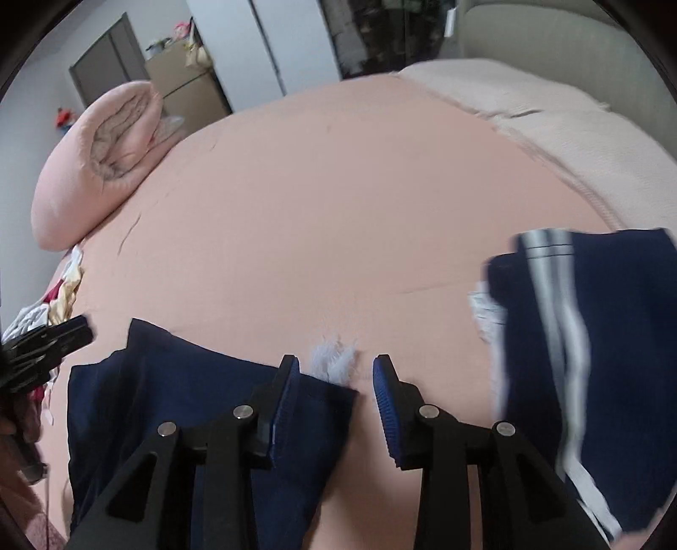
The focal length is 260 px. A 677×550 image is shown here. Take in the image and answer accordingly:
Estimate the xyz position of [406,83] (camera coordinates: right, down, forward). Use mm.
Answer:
(198, -572, 546)

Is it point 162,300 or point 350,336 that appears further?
point 162,300

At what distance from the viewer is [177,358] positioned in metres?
0.190

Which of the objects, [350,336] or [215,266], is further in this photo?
[215,266]

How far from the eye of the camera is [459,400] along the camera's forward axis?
0.487ft

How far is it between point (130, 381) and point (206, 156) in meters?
0.550

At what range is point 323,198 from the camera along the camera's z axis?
29.9 centimetres

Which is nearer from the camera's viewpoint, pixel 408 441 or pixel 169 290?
pixel 408 441

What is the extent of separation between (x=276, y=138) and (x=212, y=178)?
0.154m

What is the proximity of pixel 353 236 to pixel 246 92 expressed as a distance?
5.318ft

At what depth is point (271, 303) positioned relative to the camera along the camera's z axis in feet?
0.747

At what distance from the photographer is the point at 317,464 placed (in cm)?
13.6

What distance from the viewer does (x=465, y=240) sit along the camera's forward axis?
21.9cm

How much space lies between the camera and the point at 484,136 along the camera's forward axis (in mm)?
311

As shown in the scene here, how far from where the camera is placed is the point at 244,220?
12.28 inches

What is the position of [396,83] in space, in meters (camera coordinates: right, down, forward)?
(0.178, -0.602, 0.578)

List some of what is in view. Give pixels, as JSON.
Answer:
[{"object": "rolled pink quilt", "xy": [96, 169]}]
